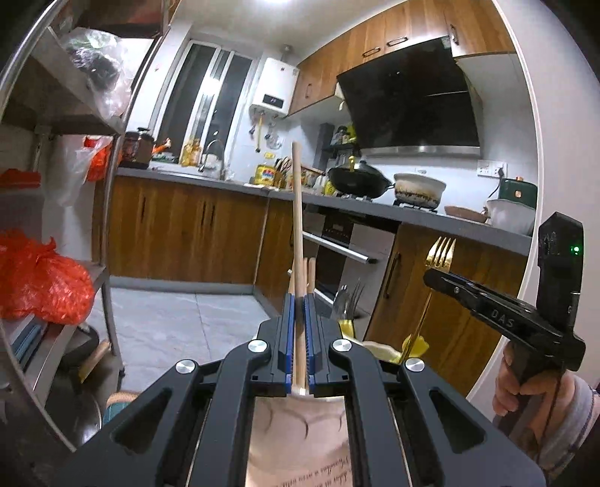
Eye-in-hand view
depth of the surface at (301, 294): 131 mm
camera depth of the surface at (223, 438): 40 mm
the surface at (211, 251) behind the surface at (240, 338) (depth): 328 mm
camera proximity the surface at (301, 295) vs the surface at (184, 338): The surface at (301, 295)
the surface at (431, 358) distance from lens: 513 mm
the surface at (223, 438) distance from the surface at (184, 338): 1192 mm
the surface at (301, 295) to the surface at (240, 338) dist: 1167 mm
